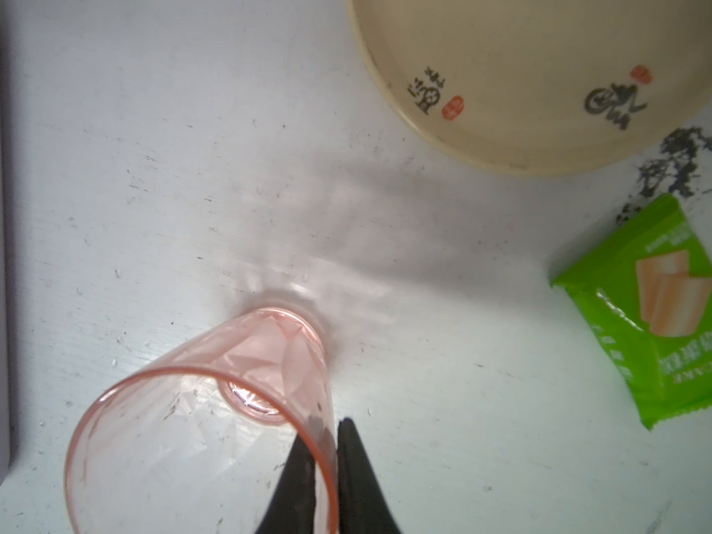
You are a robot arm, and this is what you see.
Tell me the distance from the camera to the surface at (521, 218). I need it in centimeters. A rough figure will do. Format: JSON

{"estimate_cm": 14}

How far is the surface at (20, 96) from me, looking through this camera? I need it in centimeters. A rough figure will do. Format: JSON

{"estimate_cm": 13}

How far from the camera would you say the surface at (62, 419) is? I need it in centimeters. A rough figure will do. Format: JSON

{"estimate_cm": 15}

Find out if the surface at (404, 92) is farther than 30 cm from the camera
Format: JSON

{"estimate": false}

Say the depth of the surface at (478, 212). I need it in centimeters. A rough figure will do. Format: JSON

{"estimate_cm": 14}

